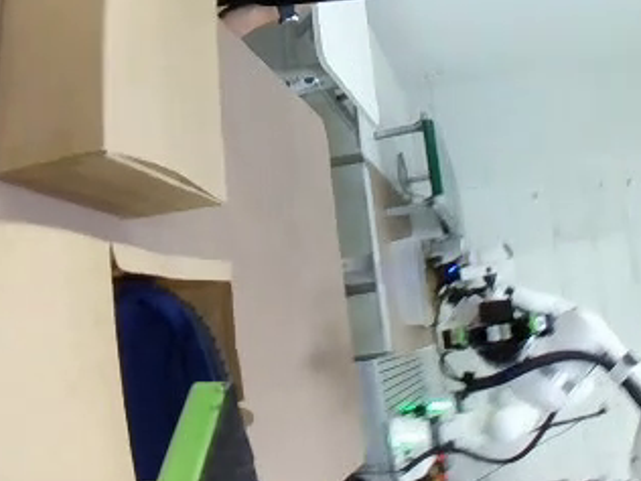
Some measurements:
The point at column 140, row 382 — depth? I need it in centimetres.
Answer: Roughly 45.6 centimetres.
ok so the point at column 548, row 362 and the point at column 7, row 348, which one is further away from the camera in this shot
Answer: The point at column 548, row 362.
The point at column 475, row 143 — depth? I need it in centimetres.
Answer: Roughly 323.8 centimetres.
